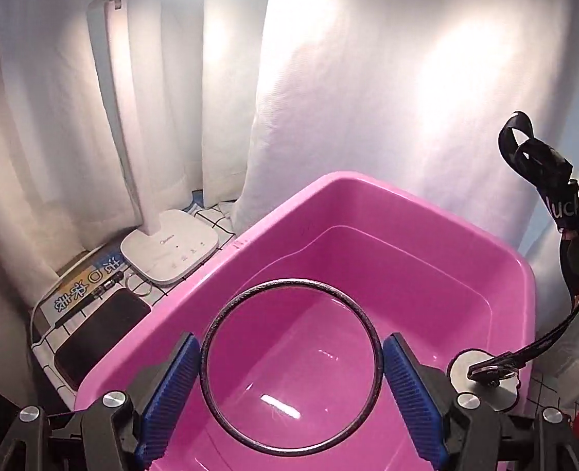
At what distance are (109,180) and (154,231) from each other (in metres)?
0.12

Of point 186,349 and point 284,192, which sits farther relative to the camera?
point 284,192

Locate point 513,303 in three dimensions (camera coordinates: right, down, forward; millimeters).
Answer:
(210, 60, 236)

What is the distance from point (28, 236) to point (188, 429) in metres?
0.37

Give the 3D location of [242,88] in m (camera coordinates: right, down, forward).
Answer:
(-0.070, -0.219, 0.430)

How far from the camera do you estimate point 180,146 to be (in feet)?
1.72

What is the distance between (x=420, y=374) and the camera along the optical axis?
8.3 centimetres

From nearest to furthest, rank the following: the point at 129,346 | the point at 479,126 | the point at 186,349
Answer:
1. the point at 186,349
2. the point at 129,346
3. the point at 479,126

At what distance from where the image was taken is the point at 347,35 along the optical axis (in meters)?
0.27

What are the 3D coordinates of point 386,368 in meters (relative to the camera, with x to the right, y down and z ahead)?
(0.037, 0.050, 0.108)

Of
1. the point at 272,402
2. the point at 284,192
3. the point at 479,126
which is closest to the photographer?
the point at 479,126

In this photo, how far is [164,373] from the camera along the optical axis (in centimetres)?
8.3

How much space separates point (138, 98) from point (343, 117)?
286mm

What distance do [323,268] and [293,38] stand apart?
27.0cm

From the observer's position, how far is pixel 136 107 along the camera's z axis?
389 mm

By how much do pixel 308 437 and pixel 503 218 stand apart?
0.31 m

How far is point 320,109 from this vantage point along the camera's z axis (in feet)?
1.06

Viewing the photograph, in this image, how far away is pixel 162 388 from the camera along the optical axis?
0.253 feet

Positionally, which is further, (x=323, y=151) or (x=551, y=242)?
(x=323, y=151)

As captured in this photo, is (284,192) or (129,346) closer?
(129,346)

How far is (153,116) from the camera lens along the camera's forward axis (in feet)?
1.41

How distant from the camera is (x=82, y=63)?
0.958 ft
